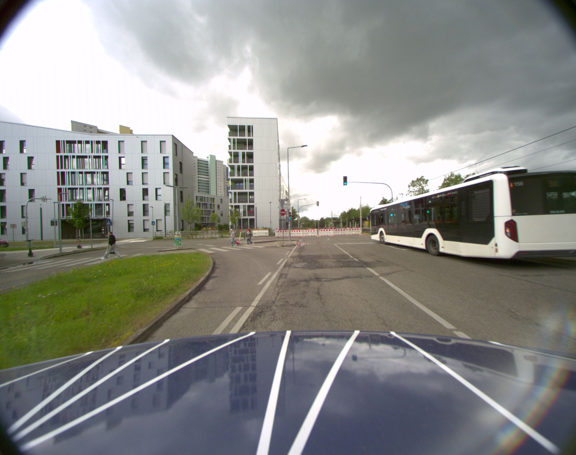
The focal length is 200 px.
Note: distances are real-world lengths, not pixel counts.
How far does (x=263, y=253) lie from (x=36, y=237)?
47.8 metres

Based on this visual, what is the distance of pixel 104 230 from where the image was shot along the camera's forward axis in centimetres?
3588

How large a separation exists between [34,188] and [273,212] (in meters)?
41.9

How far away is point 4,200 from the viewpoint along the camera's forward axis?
116 ft

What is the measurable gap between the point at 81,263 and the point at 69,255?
6.85m

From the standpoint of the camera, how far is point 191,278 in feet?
21.2

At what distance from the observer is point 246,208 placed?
42.8 meters

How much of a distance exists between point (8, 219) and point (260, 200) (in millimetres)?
43377

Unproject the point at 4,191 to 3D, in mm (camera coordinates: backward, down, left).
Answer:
(-35328, -6615, 49731)

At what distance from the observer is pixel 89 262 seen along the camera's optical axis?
40.8ft

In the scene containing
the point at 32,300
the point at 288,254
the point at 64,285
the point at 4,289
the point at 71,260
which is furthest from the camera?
the point at 71,260

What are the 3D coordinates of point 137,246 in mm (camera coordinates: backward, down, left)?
(-22249, 1892, 16713)

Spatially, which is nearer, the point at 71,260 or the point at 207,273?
the point at 207,273

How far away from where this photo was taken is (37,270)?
1042 cm

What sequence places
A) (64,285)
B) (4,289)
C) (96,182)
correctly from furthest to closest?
1. (96,182)
2. (4,289)
3. (64,285)

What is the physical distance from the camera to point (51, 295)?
195 inches

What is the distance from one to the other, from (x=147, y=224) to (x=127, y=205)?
4713mm

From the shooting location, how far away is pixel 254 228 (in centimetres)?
4188

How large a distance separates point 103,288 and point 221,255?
763 centimetres

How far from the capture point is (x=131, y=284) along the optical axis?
564cm

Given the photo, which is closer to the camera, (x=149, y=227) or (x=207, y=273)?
(x=207, y=273)

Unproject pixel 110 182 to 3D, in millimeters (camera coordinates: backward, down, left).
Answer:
(-35641, -8367, 31560)

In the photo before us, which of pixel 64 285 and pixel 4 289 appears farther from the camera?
pixel 4 289
